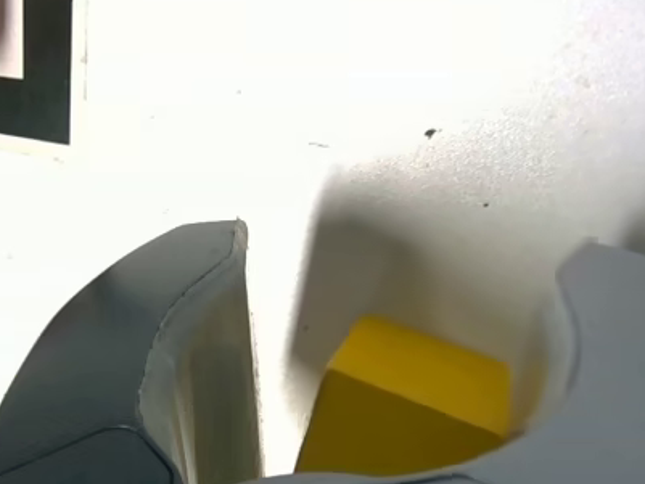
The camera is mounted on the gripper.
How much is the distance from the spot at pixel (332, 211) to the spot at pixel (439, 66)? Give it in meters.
The distance from the spot at pixel (332, 211) to the spot at pixel (439, 66) is 0.044 m.
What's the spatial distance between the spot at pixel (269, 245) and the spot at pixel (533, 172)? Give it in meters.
From the spot at pixel (269, 245) to the spot at pixel (533, 172) it is 0.070 m.
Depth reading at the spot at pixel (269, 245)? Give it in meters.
Relative to the camera, the spot at pixel (269, 245) sits at a depth of 0.178 m.
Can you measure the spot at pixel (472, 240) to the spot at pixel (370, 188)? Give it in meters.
The 3D distance between the spot at pixel (472, 240) and the spot at pixel (370, 188) comes to 0.028 m.
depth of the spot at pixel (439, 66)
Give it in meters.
The spot at pixel (439, 66) is at a depth of 0.157 m.
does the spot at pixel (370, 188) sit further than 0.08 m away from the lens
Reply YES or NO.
YES
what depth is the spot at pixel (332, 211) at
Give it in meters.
The spot at pixel (332, 211) has a depth from the camera of 0.171 m.
